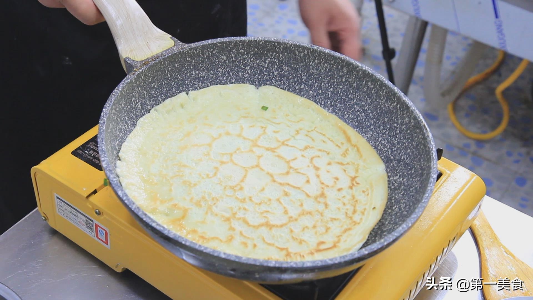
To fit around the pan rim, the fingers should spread 238 mm.
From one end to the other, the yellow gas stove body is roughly 363 mm.
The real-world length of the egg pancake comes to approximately 242 mm.
